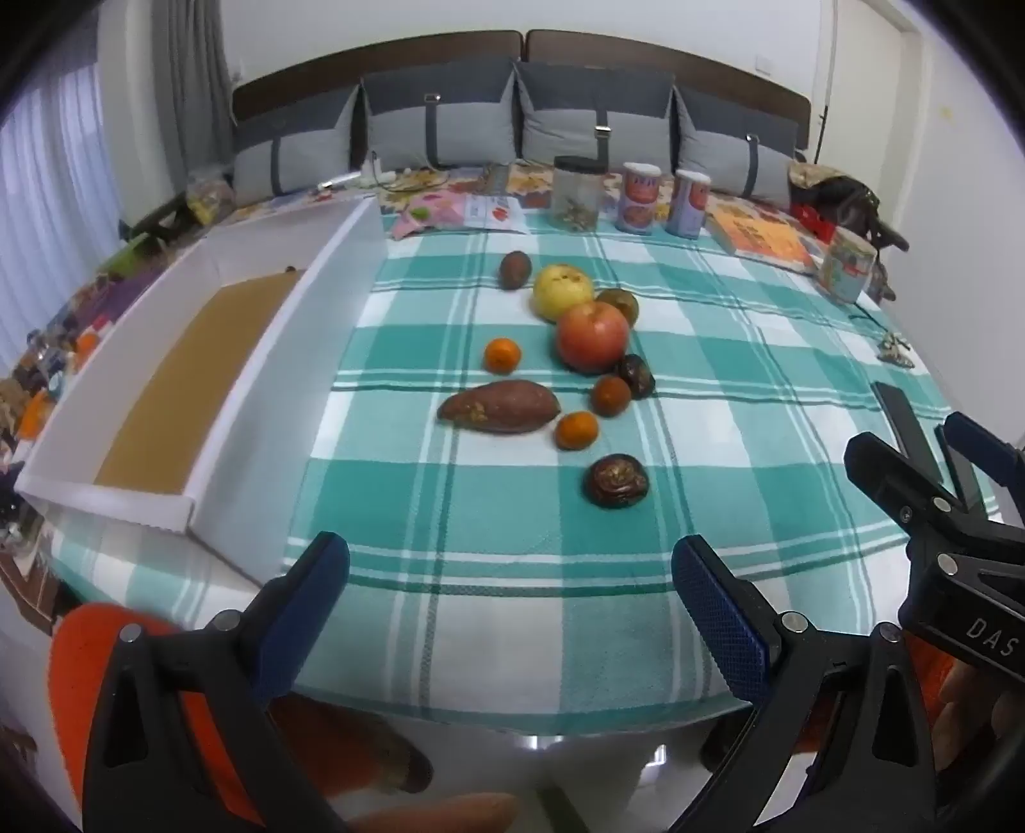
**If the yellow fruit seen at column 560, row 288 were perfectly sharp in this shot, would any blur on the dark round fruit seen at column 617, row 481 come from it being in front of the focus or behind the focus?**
in front of the focus

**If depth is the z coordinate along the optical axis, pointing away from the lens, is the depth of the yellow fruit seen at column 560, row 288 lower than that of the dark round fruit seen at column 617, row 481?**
no

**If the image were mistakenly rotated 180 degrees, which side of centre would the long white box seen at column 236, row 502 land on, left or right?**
right

